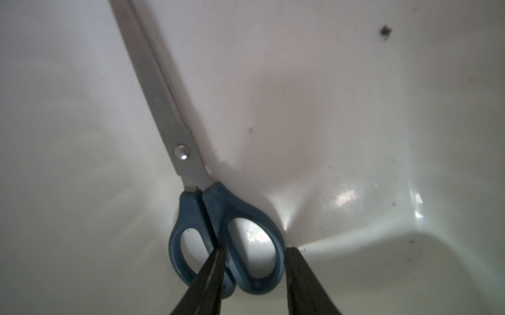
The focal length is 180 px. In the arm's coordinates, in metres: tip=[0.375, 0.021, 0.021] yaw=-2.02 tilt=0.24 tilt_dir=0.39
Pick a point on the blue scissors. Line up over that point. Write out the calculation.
Blue scissors: at (209, 206)
Where the gripper would land: (254, 244)
Error right in the image ≈ -0.024 m
Error up in the image ≈ 0.024 m
Image right, in the arm's axes = (cos(yaw), sin(yaw)) = (cos(-2.02), sin(-2.02)) = (-0.434, -0.901)
Image up, in the arm's axes = (-sin(yaw), cos(yaw)) = (0.901, -0.434)
Move = error right × image right + error up × image up = -0.024 × (-0.434, -0.901) + 0.024 × (0.901, -0.434) = (0.032, 0.011) m
New position = tip + move = (0.375, 0.021) + (0.032, 0.011) = (0.407, 0.032) m
Distance to move = √(0.032² + 0.011²) = 0.034 m
Already lined up (within 0.02 m)? 0.034 ≥ 0.02, so no
